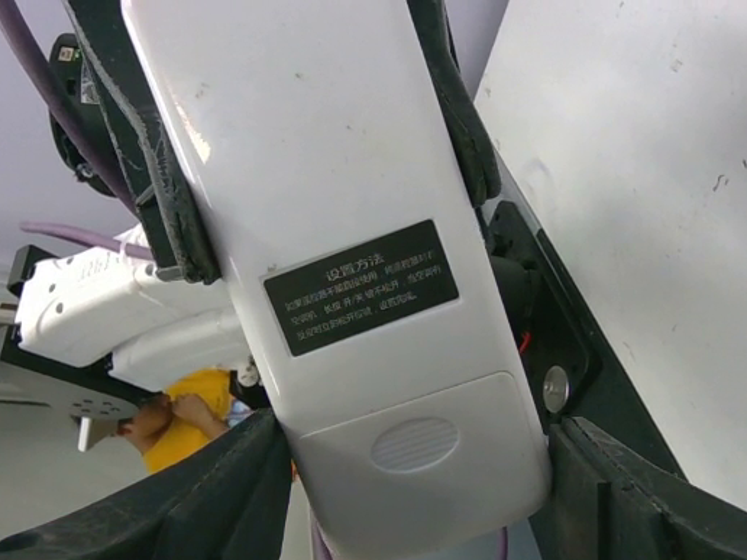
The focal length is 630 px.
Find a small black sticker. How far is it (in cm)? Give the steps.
Pixel: (381, 281)
Edge pixels: (279, 318), (445, 258)
Span in the image = sqrt((445 - 279)^2 + (318 - 258)^2) = 177 px
Real span: about 3.4 cm
Depth = focal length * real span / span in the image = 630 * 3.4 / 177 = 12.1 cm
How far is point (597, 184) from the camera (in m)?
0.399
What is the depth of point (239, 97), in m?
0.119
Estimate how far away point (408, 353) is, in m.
0.121
